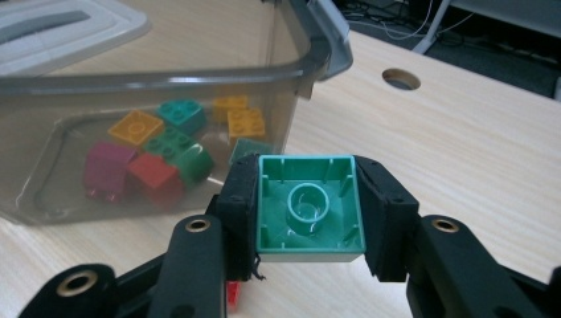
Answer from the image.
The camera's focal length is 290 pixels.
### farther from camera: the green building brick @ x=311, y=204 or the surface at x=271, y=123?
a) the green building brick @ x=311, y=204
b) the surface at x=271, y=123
b

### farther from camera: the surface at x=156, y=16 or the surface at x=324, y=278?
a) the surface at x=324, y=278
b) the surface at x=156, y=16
b

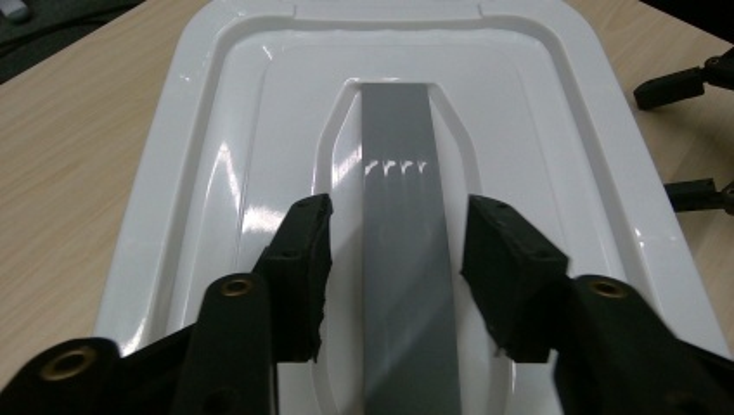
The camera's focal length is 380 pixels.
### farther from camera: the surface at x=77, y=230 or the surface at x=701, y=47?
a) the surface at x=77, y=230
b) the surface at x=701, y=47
b

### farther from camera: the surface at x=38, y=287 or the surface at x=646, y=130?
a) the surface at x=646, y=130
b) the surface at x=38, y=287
a

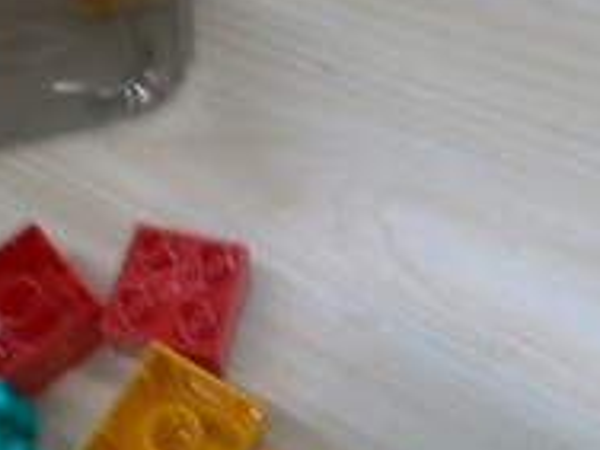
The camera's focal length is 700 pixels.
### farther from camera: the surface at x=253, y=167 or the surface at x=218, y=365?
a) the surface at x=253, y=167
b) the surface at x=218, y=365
a

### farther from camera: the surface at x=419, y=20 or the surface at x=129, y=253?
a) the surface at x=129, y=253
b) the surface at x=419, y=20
b

